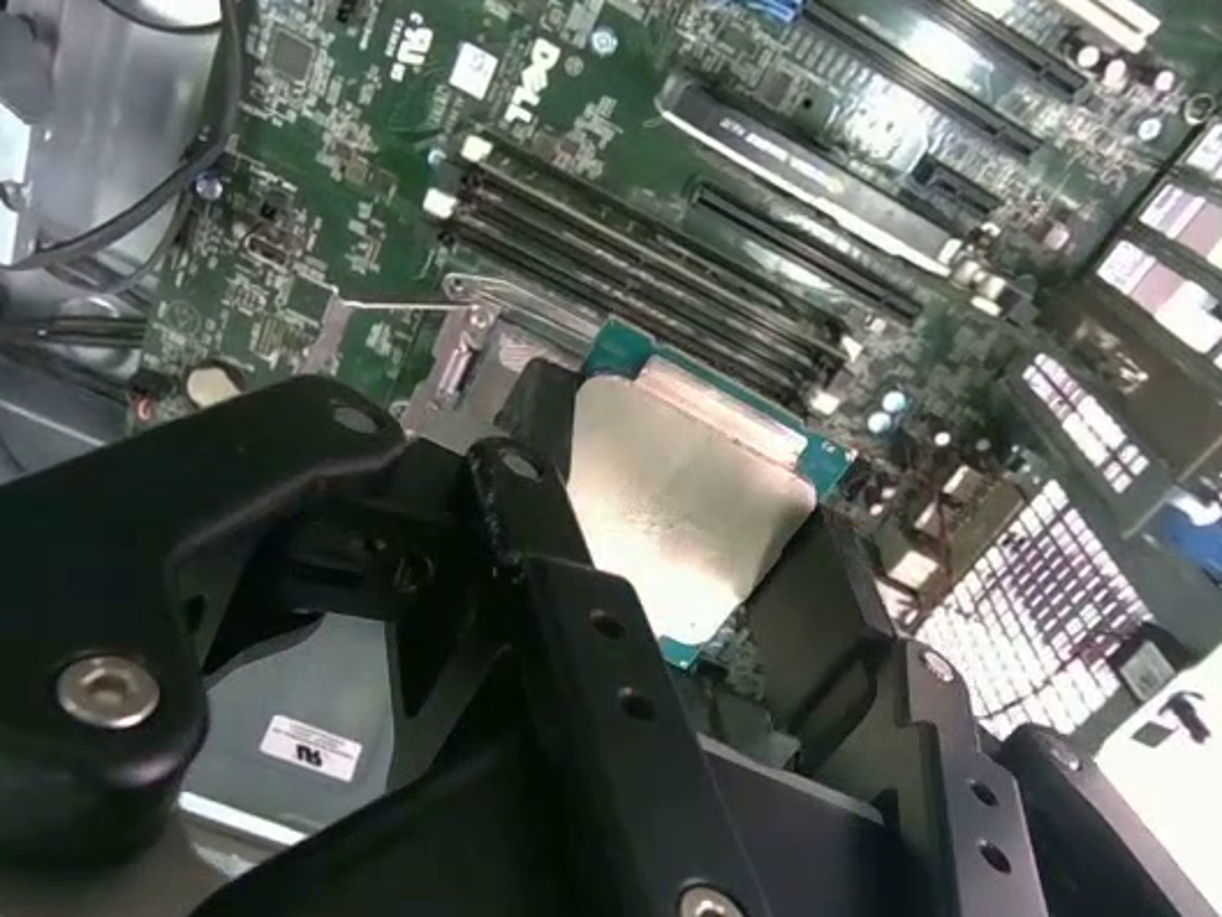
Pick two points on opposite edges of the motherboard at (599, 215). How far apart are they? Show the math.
Actual size ≈ 31.8 cm
Edge pixels: (193, 215), (1125, 215)
Size in pixels = 1125 − 193 = 932 px
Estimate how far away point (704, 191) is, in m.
0.299
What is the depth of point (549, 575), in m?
0.089
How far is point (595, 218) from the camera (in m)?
0.310
